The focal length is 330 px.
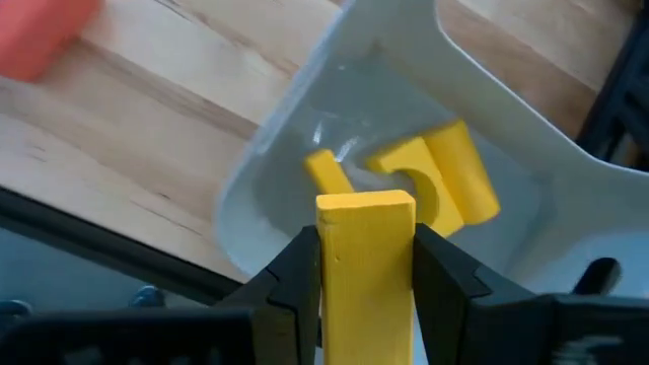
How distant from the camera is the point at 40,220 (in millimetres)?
185

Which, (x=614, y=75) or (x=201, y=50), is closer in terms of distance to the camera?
(x=201, y=50)

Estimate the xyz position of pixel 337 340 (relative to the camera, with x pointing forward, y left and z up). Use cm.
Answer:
(9.7, -0.2, -4.6)

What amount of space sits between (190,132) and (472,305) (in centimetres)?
18.1

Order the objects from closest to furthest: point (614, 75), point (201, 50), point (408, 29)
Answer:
point (408, 29)
point (201, 50)
point (614, 75)

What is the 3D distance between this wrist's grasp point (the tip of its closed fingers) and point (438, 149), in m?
0.102

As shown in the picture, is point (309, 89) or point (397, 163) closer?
point (397, 163)

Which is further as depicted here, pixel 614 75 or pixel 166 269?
pixel 614 75

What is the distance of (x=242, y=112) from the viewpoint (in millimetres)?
200

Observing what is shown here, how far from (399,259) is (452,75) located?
5.02 inches

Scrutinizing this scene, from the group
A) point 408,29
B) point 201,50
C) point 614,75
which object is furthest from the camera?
point 614,75

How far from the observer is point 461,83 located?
182 mm

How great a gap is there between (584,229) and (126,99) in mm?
283

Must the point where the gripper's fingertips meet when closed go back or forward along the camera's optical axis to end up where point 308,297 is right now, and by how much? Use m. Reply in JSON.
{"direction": "back", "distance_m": 0.032}

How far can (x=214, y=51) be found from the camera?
19.3 centimetres

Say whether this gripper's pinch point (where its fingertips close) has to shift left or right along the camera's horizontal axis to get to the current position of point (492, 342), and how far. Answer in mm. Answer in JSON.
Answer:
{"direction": "right", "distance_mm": 18}

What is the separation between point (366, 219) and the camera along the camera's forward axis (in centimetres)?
9.3

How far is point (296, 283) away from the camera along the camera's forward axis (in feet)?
0.231

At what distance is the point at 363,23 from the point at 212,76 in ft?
0.302

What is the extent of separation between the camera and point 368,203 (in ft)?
0.308

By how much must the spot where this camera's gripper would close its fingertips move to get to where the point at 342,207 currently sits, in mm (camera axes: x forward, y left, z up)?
(-17, 7, 12)

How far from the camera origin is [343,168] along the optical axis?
21.3cm

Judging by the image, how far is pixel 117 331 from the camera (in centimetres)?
3.6

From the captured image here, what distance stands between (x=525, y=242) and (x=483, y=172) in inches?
3.31

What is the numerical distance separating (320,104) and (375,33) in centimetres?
5.2

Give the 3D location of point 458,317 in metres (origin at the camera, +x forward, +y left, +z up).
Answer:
(0.068, -0.027, -0.028)

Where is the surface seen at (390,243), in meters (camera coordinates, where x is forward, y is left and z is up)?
(0.094, -0.017, -0.017)
